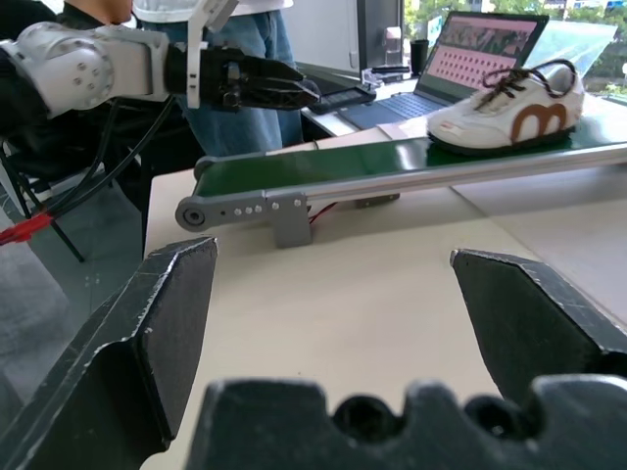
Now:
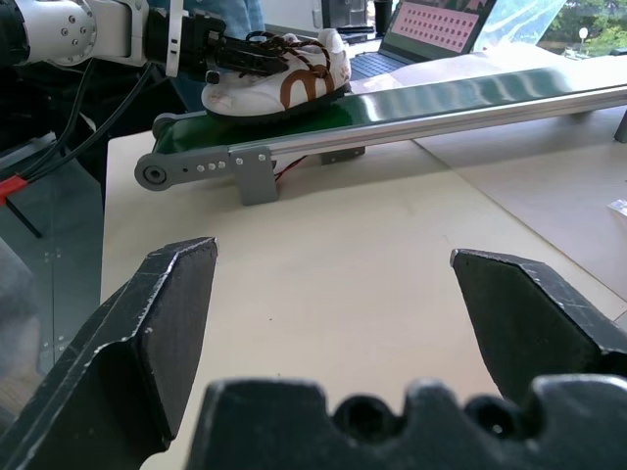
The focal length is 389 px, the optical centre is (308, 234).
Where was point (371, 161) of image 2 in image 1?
[406, 206]
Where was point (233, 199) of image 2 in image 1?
[267, 241]
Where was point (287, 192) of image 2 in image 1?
[321, 235]
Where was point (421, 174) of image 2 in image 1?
[457, 221]
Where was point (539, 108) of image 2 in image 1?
[581, 157]
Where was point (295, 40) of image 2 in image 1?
moved
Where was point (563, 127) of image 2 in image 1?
[610, 177]
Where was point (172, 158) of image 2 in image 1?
[211, 201]
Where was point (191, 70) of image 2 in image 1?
moved
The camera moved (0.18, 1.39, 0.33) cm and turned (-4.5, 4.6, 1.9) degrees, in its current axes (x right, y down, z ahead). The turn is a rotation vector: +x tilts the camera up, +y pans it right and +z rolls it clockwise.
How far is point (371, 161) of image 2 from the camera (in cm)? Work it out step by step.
Same point in image 1: (406, 206)
Lens distortion: small
With the camera's turn undone = (406, 206) rotated by (4.5, -4.6, -1.9) degrees = (373, 173)
Shift in y = 173 - 161 = 12 px
Pixels from centre = 173 - 234 = -61 px
Depth = (focal length × move down - pixels from centre × move ahead) / shift = (389 × 1.39 - (-61) × 0.33) / 12 = (540.71 - (-20.13)) / 12 = 560.84 / 12 = 46.7 cm
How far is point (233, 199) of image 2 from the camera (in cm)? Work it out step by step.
Same point in image 1: (267, 241)
Lens distortion: small
With the camera's turn undone = (267, 241) rotated by (4.5, -4.6, -1.9) degrees = (235, 212)
Shift in y = 212 - 199 = 13 px
Pixels from centre = 212 - 234 = -22 px
Depth = (focal length × move down - pixels from centre × move ahead) / shift = (389 × 1.39 - (-22) × 0.33) / 13 = (540.71 - (-7.26)) / 13 = 547.97 / 13 = 42.2 cm
